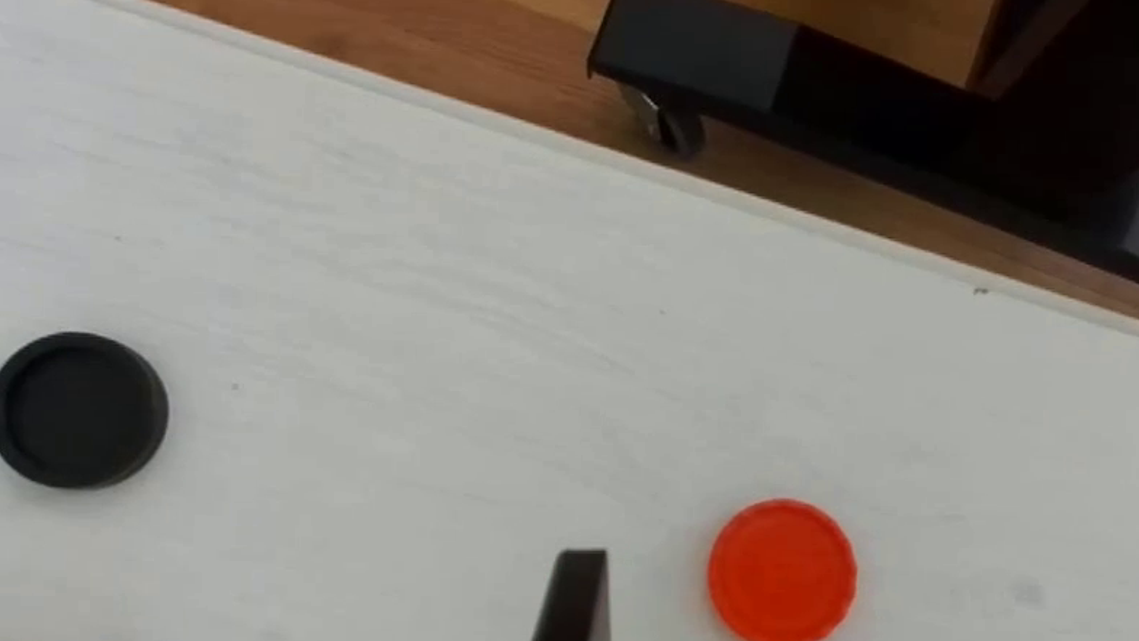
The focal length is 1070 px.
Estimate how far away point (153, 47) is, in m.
0.23
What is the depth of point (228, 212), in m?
0.23
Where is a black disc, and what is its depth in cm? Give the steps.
Location: (77, 391)
Opposite edges: (76, 333), (76, 487)
Span in pixels = 487 - 333 = 154 px
True span ≈ 3.1 cm
Depth = focal length · true span / span in pixels = 1070 · 3.1 / 154 = 21.5 cm
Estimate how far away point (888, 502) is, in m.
0.24
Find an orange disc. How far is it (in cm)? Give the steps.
Location: (782, 563)
Opposite edges: (729, 521), (835, 627)
Span in pixels = √((835 - 729)² + (627 - 521)²) = 150 px
True span ≈ 3.2 cm
Depth = focal length · true span / span in pixels = 1070 · 3.2 / 150 = 22.8 cm
